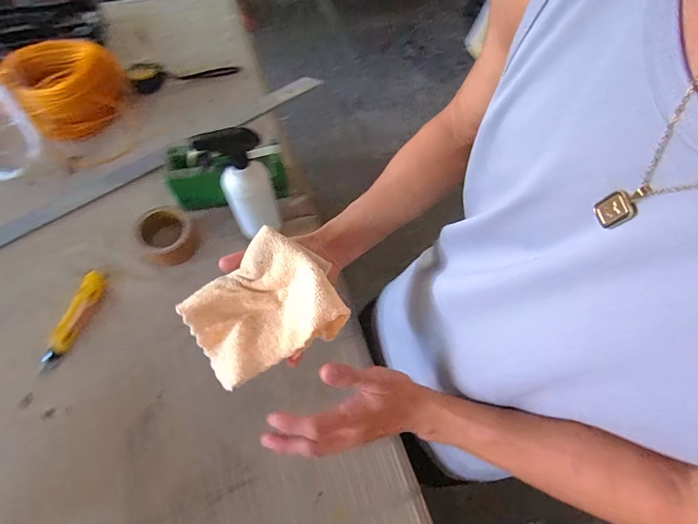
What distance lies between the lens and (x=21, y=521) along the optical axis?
0.48 m

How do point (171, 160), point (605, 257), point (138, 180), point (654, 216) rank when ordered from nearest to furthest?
point (654, 216) → point (605, 257) → point (171, 160) → point (138, 180)

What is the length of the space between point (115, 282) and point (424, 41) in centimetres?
97.4

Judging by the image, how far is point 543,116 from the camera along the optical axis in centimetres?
20.3

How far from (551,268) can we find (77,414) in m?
0.65

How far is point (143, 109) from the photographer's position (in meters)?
0.79

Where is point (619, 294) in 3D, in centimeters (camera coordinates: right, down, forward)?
(13.9, 1.7, 18.8)

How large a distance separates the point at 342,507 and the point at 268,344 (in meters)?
0.31

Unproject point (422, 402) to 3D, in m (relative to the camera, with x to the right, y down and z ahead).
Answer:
(0.070, 0.135, 0.351)

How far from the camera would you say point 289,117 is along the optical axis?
856mm

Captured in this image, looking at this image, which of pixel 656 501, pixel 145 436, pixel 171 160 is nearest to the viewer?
pixel 656 501

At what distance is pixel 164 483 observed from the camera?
51.1 cm

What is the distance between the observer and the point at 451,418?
1.128ft

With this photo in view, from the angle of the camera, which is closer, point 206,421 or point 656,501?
point 656,501

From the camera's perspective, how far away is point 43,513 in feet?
1.59

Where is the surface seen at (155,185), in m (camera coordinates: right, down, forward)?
(-0.382, -0.151, 0.721)

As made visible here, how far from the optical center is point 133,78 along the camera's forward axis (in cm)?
80.3

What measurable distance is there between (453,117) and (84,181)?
28.33 inches

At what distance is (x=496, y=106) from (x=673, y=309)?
0.15 metres

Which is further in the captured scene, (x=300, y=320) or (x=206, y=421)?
(x=206, y=421)

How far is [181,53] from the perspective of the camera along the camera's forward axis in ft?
2.89

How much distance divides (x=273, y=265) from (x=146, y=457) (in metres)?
0.38

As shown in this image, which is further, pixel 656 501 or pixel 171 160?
pixel 171 160
